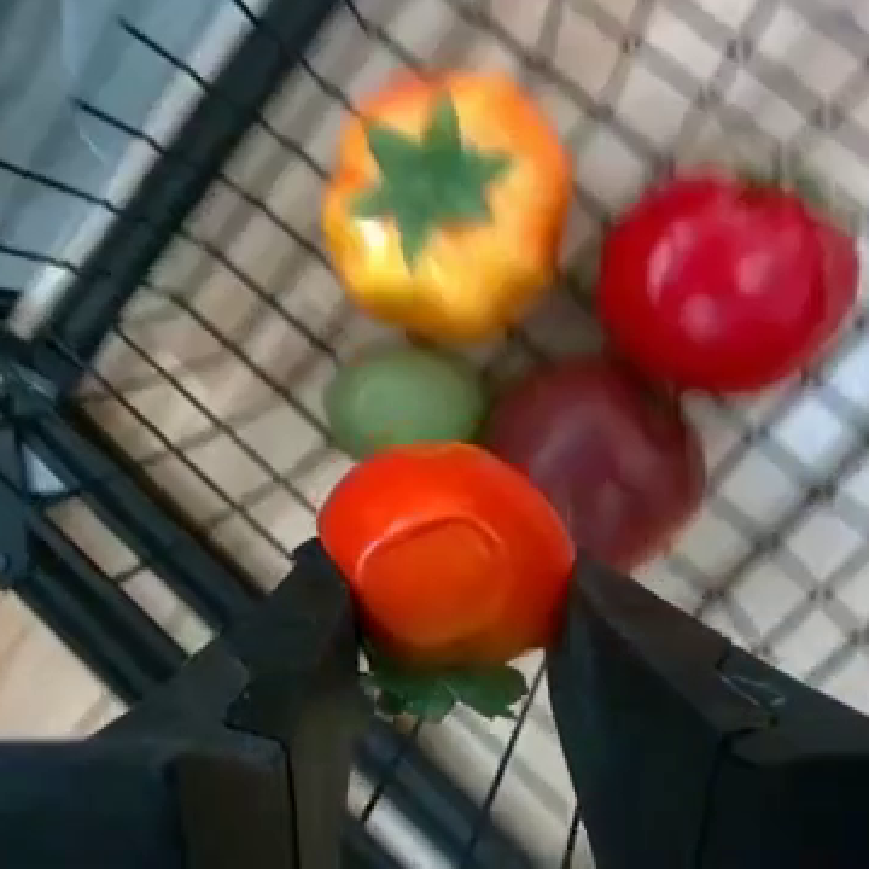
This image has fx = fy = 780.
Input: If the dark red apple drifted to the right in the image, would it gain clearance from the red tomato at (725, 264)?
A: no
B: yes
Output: A
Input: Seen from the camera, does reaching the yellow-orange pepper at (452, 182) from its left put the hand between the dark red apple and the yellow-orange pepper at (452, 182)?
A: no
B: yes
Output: A
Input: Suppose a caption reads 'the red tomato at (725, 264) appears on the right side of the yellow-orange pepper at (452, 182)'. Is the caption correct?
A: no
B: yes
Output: B
